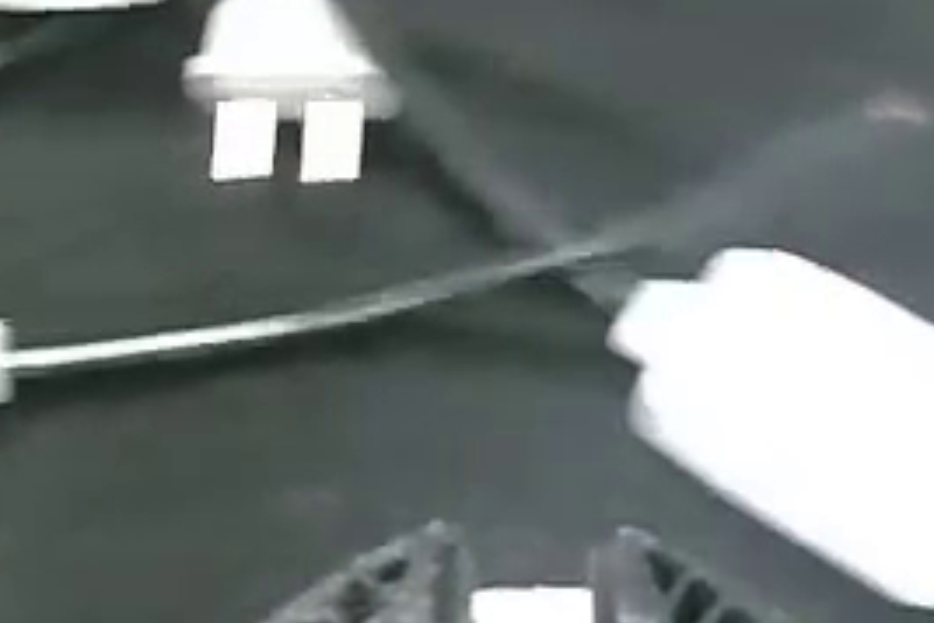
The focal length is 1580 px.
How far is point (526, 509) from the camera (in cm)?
21.7
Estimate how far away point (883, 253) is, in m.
0.23
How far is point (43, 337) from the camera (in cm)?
22.0
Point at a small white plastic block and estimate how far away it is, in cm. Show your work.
Pixel: (827, 411)
Endpoints: (767, 522), (894, 304)
Apparent size = √((894 − 767)² + (522 − 304)²) = 252 px
Physical size ≈ 3.4 cm
Distance from the camera = focal length × physical size / apparent size = 1580 × 3.4 / 252 = 21.3 cm
